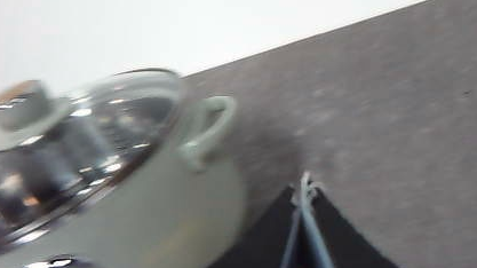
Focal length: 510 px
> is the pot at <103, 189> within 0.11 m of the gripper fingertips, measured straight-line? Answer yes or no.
no
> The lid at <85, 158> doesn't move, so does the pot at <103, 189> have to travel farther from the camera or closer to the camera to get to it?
farther
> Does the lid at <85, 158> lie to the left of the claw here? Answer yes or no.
yes
